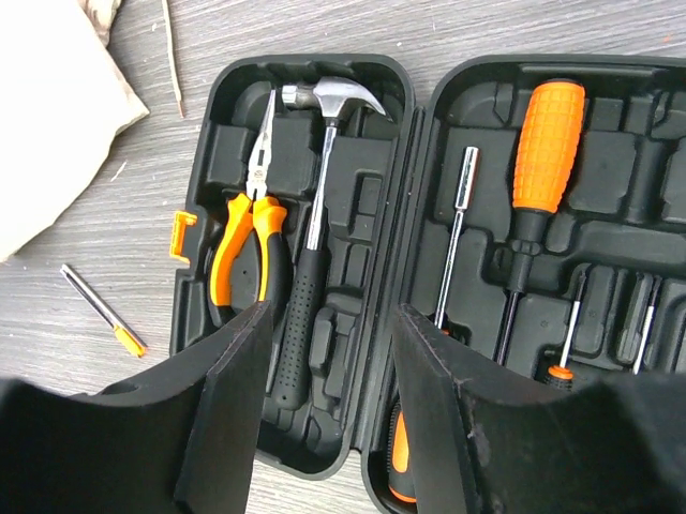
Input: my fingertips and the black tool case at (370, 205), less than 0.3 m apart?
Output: Yep
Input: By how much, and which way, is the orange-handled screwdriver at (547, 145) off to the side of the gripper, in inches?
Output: I'd say 4.1 in right.
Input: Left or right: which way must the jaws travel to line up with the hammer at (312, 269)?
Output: left
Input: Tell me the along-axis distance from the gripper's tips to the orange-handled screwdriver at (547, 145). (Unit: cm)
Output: Still 9.0 cm.
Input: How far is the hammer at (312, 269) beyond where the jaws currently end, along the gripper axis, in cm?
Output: 8.4 cm forward.
